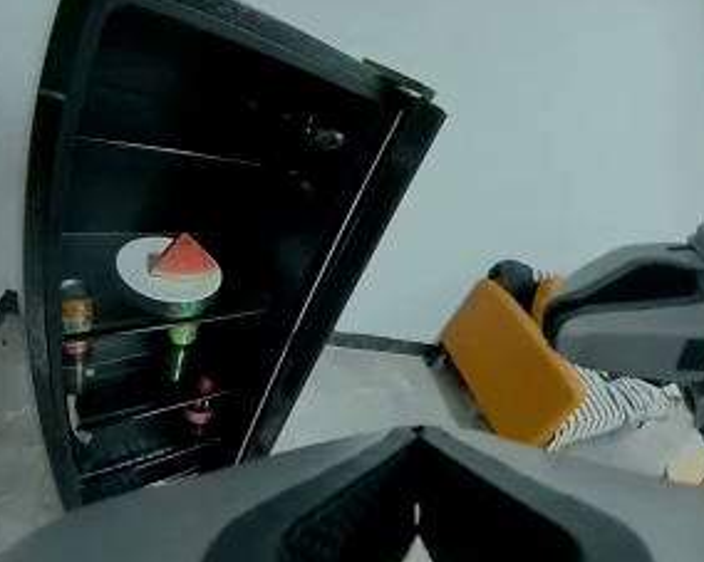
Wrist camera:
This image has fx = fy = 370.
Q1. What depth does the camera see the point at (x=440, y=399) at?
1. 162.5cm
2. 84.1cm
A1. 1

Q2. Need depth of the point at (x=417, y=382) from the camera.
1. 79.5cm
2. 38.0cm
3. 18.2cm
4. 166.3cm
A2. 4

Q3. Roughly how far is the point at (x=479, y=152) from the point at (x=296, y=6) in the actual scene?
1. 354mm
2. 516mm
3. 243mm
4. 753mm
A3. 4

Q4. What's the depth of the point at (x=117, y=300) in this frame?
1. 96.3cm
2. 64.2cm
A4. 2

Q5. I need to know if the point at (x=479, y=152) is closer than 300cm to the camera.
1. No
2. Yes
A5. 2

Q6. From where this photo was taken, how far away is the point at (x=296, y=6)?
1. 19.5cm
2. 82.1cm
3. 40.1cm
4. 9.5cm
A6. 2

